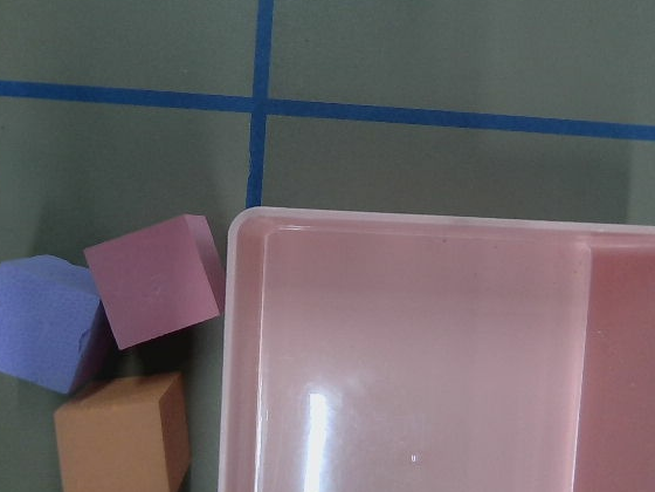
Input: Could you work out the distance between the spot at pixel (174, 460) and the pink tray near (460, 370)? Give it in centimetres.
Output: I'd say 19.1 cm.
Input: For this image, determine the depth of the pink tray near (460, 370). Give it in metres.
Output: That's 0.364 m.
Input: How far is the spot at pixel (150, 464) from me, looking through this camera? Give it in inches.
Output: 11.9 in.
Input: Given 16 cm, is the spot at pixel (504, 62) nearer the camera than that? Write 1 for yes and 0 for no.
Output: 0
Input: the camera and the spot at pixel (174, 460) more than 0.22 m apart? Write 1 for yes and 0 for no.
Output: 1
